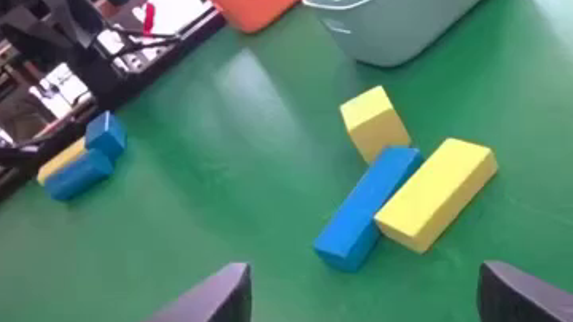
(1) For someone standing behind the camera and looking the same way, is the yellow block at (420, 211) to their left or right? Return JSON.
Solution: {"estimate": "right"}
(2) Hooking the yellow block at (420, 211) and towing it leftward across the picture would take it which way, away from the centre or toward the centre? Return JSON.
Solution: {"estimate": "toward the centre"}
